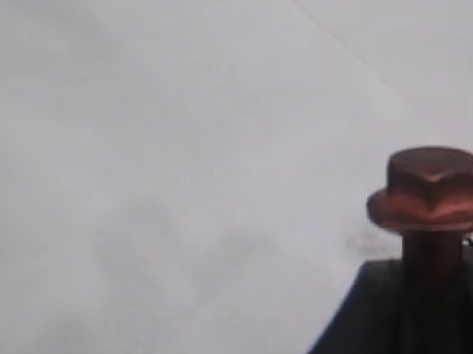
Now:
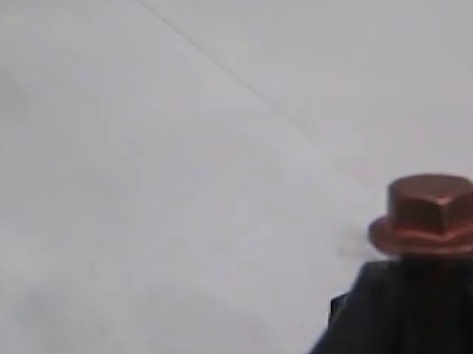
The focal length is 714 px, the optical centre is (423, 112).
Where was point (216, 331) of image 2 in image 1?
[311, 300]
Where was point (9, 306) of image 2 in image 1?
[108, 277]
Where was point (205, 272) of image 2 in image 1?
[297, 235]
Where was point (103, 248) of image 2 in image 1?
[197, 212]
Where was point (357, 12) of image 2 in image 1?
out of view
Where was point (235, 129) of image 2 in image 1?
[320, 79]
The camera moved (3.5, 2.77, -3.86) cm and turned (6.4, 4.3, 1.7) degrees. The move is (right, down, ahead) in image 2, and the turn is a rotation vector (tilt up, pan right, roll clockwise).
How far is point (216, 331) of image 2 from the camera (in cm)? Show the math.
In image 1: (311, 300)
Lens distortion: small
Without the rotation = (311, 300) rotated by (-6.4, -4.3, -1.7) degrees = (257, 396)
Disparity in y = 396 − 331 = 65 px
Pixels from centre = 396 − 112 = 284 px
Depth = (focal length × move down − pixels from centre × move ahead) ÷ disparity = (714 × 2.77 − 284 × (-3.86)) ÷ 65 = (1977.78 − (-1096.24)) ÷ 65 = 3074.02 ÷ 65 = 47.3 cm
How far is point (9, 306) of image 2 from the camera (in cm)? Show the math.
In image 1: (108, 277)
Lens distortion: too large to triangulate
Depth ≈ 39.6 cm
